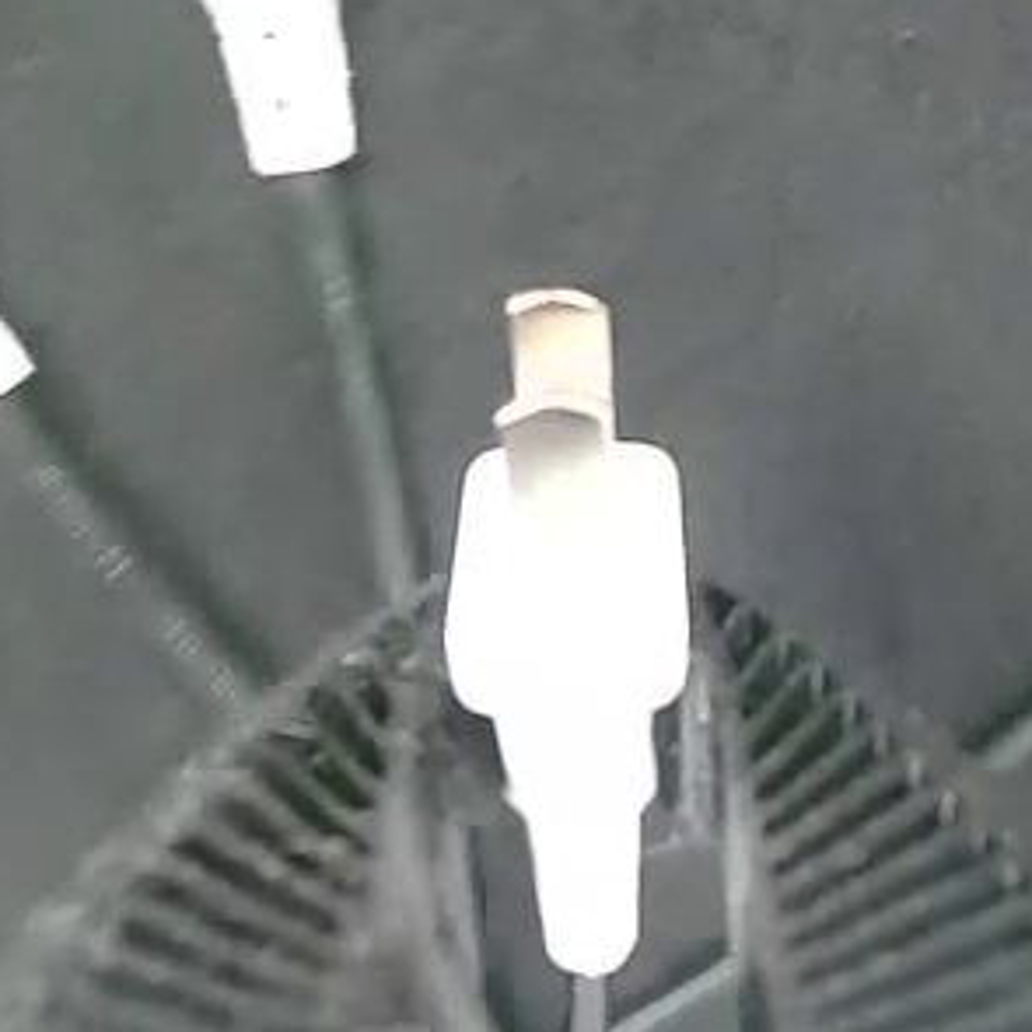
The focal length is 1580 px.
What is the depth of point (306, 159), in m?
0.174
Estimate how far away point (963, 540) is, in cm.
20.3
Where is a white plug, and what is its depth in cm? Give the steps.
Location: (543, 519)
Edge pixels: (446, 634), (687, 634)
Size in pixels = 687 − 446 = 241 px
Physical size ≈ 1.8 cm
Distance from the camera = focal length × physical size / size in pixels = 1580 × 1.8 / 241 = 11.8 cm
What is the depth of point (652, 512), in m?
0.124
